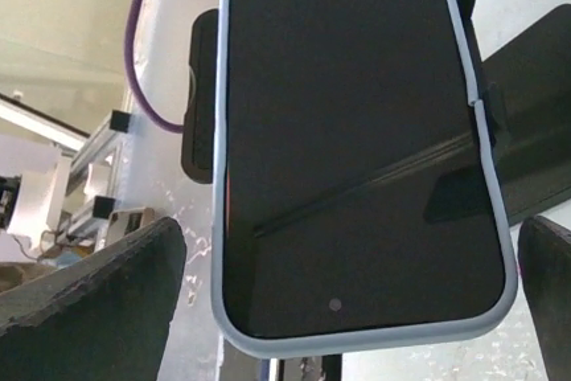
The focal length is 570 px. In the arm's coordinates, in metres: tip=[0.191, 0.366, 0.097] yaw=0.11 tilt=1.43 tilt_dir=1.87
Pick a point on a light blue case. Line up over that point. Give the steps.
Light blue case: pixel (450, 331)
Going straight down, the gripper lands at: (348, 225)
Offset right in the picture ≈ 0.018 m
Offset up in the picture ≈ -0.028 m
Picture right, in the arm's axes = (cos(yaw), sin(yaw)) = (cos(0.11), sin(0.11)) = (0.994, 0.110)
Picture up, in the arm's axes = (-sin(yaw), cos(yaw)) = (-0.110, 0.994)
Move = offset right × picture right + offset up × picture up = 0.018 × (0.994, 0.110) + (-0.028) × (-0.110, 0.994) = (0.021, -0.026) m
Goal = tip + move = (0.191, 0.366) + (0.021, -0.026) = (0.212, 0.340) m
Length of the move = √(0.021² + (-0.026)²) = 0.033 m
Lined up to begin with (within 0.02 m)? 0.033 ≥ 0.02, so no
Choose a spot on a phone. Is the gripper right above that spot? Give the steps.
Phone: pixel (364, 248)
Going straight down, the gripper lands at: (348, 225)
Offset right in the picture ≈ 0.007 m
Offset up in the picture ≈ -0.008 m
Picture right, in the arm's axes = (cos(yaw), sin(yaw)) = (cos(0.11), sin(0.11)) = (0.994, 0.110)
Picture up, in the arm's axes = (-sin(yaw), cos(yaw)) = (-0.110, 0.994)
Move = offset right × picture right + offset up × picture up = 0.007 × (0.994, 0.110) + (-0.008) × (-0.110, 0.994) = (0.008, -0.007) m
Goal = tip + move = (0.191, 0.366) + (0.008, -0.007) = (0.199, 0.359) m
Length of the move = √(0.008² + (-0.007)²) = 0.011 m
Lined up (within 0.02 m)? 0.011 < 0.02, so yes
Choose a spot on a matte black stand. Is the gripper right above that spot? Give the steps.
Matte black stand: pixel (566, 136)
Going straight down, the gripper lands at: (348, 225)
Offset right in the picture ≈ 0.018 m
Offset up in the picture ≈ 0.044 m
Picture right, in the arm's axes = (cos(yaw), sin(yaw)) = (cos(0.11), sin(0.11)) = (0.994, 0.110)
Picture up, in the arm's axes = (-sin(yaw), cos(yaw)) = (-0.110, 0.994)
Move = offset right × picture right + offset up × picture up = 0.018 × (0.994, 0.110) + 0.044 × (-0.110, 0.994) = (0.013, 0.046) m
Goal = tip + move = (0.191, 0.366) + (0.013, 0.046) = (0.204, 0.412) m
Length of the move = √(0.013² + 0.046²) = 0.048 m
Lined up (within 0.02 m)? 0.048 ≥ 0.02, so no
